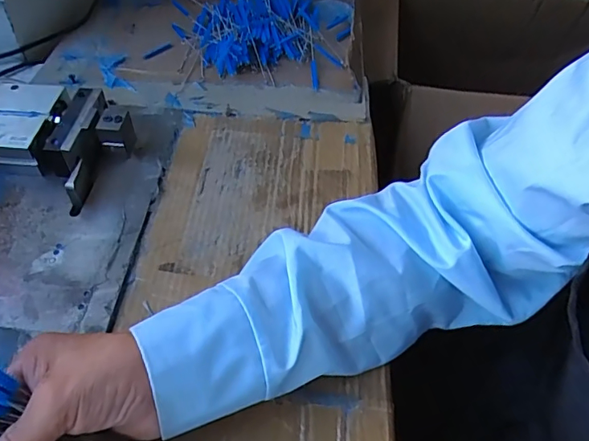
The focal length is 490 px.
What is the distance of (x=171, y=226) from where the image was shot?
1.436 feet

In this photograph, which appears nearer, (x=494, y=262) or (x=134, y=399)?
(x=134, y=399)

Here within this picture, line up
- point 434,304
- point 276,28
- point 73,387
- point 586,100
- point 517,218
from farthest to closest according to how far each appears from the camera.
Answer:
point 276,28 > point 434,304 > point 517,218 > point 586,100 > point 73,387

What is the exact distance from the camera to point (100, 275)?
39.8cm

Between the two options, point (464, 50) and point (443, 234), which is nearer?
point (443, 234)

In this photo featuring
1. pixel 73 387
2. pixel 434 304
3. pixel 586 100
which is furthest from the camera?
pixel 434 304

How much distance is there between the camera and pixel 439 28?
93.9 centimetres

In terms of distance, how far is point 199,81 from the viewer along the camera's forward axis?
565mm

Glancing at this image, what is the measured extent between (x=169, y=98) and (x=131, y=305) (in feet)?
0.86

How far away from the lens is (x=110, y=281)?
0.39m

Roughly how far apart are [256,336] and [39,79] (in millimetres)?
471

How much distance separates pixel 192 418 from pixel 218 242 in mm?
170

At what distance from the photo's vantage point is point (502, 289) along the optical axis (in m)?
0.38

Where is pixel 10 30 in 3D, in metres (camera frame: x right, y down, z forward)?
(-0.361, -0.241, 0.568)

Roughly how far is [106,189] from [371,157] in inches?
10.59

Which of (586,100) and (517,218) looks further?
(517,218)

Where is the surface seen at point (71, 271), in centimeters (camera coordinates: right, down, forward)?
(-19.0, 4.4, 39.8)

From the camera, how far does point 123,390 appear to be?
266mm

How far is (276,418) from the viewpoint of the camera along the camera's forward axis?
34.6 centimetres

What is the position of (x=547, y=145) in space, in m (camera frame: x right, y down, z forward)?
(0.145, -0.044, 0.298)

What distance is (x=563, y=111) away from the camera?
299 mm

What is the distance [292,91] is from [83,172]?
25.7cm

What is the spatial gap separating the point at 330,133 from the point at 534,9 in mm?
618
